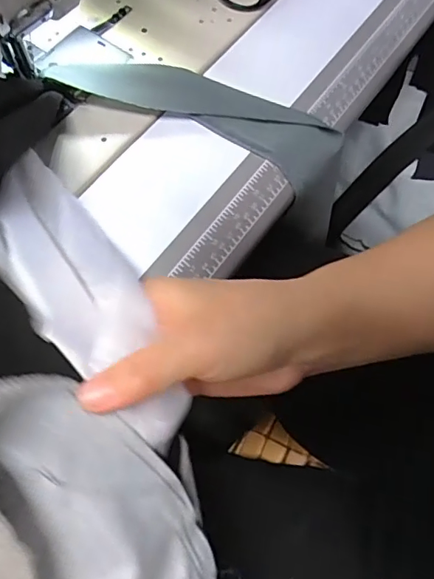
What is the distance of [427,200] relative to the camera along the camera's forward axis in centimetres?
59.8

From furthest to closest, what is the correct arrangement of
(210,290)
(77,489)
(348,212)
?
(348,212), (210,290), (77,489)

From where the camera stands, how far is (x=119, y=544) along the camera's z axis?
0.22 metres

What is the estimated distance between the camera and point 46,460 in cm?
21.8

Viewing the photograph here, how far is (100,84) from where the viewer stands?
1.184 feet

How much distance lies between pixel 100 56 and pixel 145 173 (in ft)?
0.38

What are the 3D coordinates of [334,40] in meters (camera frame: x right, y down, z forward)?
(0.104, -0.221, 0.421)

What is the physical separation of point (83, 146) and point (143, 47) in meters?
0.12

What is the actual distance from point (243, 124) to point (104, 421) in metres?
0.24

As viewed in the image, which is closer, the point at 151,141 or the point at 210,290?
the point at 210,290

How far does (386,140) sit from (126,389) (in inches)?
19.90

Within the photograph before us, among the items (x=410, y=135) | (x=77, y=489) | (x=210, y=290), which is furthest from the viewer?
(x=410, y=135)

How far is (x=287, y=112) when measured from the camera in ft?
1.23

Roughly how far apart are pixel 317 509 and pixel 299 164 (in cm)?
28.7

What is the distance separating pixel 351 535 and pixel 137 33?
451mm

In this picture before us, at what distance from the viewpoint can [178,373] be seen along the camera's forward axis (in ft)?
0.76

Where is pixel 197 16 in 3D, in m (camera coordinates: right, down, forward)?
(-0.017, -0.248, 0.419)

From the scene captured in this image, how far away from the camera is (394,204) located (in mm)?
615

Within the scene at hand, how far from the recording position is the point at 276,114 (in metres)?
0.37

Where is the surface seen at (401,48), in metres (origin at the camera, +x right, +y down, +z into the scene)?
(0.163, -0.213, 0.424)

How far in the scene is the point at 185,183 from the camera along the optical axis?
1.304 ft

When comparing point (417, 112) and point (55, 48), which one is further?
point (417, 112)

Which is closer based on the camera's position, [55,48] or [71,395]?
[71,395]
